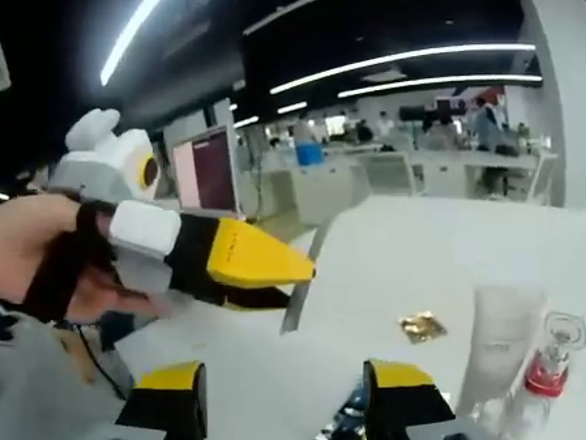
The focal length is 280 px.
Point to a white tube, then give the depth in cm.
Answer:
[500,342], 14.2 cm

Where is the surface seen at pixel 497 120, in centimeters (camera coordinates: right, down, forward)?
(314.5, -160.0, 320.0)

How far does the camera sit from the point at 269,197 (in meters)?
3.772

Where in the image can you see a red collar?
(547, 367)

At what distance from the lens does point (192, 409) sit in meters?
0.066

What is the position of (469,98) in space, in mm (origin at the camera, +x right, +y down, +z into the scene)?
(2774, -1975, 3421)

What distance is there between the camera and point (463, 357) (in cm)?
29.3

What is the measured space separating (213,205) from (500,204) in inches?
40.97

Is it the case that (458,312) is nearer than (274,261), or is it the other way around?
(274,261)

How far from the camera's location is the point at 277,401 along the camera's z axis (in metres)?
0.297

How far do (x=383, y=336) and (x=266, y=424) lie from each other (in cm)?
21.9

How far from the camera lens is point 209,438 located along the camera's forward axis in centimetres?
24.4

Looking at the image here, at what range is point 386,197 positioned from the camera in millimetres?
1229

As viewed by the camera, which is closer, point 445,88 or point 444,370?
point 444,370

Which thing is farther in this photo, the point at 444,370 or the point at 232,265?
the point at 444,370

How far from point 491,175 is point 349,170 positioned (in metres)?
1.946

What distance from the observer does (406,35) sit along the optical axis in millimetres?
3126

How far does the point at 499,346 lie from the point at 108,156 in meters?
0.298

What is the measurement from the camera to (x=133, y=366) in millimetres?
383
